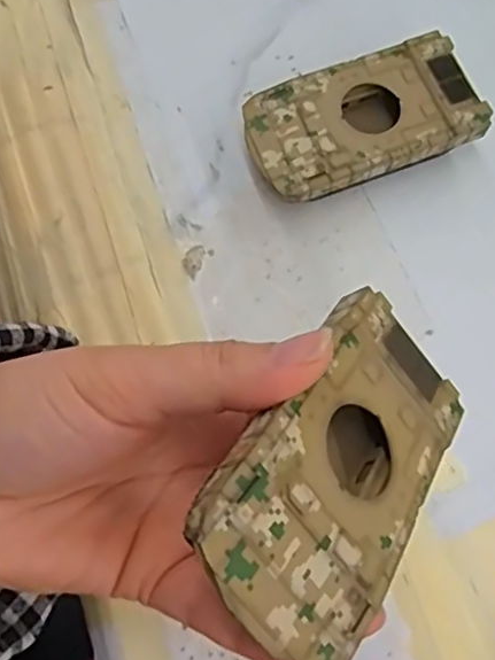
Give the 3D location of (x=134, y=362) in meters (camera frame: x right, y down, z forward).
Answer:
(-0.029, 0.008, 0.180)

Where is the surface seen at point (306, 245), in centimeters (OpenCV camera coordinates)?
(2.5, -3.6, 29.1)

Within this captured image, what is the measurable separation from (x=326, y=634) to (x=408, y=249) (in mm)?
176

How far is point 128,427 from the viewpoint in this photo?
0.594 feet

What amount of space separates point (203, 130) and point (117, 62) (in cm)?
5.3

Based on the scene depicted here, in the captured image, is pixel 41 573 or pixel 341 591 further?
pixel 41 573

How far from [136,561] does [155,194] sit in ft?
0.51

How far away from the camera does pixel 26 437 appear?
6.96 inches

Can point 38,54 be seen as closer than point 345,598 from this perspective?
No

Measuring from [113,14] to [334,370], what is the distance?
0.23 meters

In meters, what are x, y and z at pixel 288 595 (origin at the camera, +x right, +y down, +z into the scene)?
(0.009, 0.058, 0.157)

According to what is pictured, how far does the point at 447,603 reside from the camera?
25.4cm

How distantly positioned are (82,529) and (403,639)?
0.408ft

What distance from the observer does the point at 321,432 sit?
0.574ft

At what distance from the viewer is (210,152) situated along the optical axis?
0.30m

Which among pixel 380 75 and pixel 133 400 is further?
pixel 380 75

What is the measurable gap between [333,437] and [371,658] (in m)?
0.10

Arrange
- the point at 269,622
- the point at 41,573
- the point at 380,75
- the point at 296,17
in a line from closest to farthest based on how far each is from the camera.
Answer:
the point at 269,622 → the point at 41,573 → the point at 380,75 → the point at 296,17

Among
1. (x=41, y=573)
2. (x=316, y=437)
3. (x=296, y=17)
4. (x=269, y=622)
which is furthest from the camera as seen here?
(x=296, y=17)

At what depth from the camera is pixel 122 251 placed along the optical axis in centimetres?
28.6

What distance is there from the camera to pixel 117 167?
0.981ft

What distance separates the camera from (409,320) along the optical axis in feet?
0.93

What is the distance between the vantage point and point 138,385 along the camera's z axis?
0.18 meters
